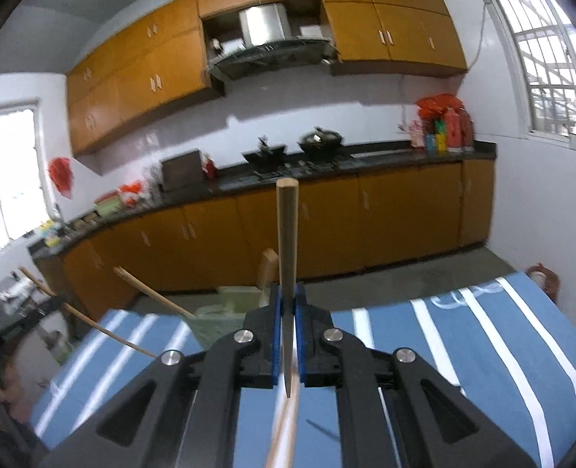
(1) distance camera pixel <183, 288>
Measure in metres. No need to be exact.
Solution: About 1.71 metres.
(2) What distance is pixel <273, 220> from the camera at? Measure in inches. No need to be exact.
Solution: About 58 inches.
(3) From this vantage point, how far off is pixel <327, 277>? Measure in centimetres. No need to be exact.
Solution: About 167 centimetres.
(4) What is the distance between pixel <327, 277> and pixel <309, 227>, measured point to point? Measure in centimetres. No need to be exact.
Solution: About 43 centimetres.
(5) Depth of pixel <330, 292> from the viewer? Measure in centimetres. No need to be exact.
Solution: About 152 centimetres.
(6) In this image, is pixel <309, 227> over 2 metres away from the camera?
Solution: No.
